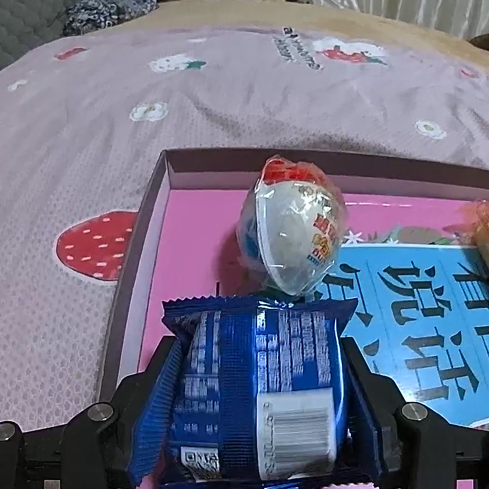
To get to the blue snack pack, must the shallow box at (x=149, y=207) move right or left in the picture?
right
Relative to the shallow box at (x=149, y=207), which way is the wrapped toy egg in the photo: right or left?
right
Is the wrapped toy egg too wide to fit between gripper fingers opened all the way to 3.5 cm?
Yes
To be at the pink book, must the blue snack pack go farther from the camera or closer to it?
farther
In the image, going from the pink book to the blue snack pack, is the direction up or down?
down
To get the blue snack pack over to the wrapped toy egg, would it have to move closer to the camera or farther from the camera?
farther
